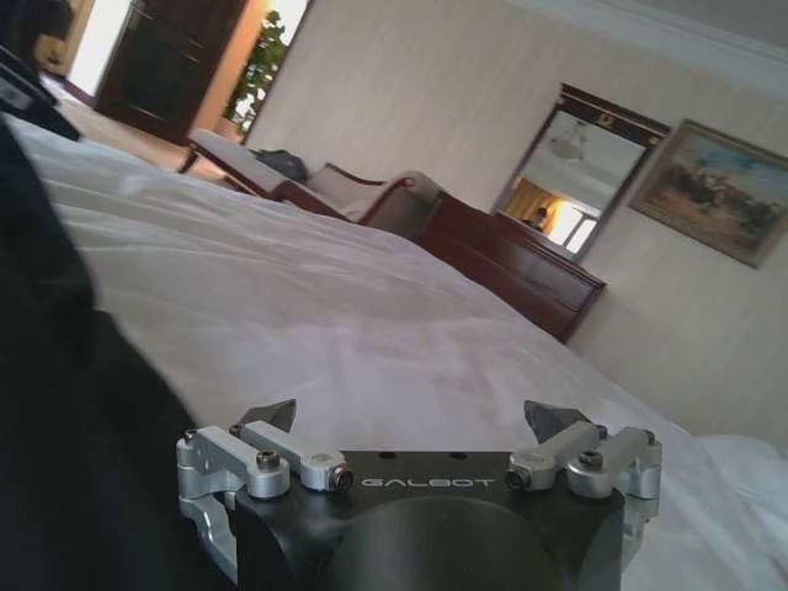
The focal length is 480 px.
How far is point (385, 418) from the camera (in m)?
0.373
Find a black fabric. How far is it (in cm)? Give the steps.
Pixel: (280, 160)
Edge pixels: (263, 150), (308, 175)
Apparent size = √((308 - 263)² + (175 - 150)²) = 51 px
Physical size ≈ 41.5 cm
Distance = focal length × physical size / apparent size = 480 × 41.5 / 51 = 390.6 cm
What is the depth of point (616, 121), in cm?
304.5
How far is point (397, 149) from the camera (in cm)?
374.2
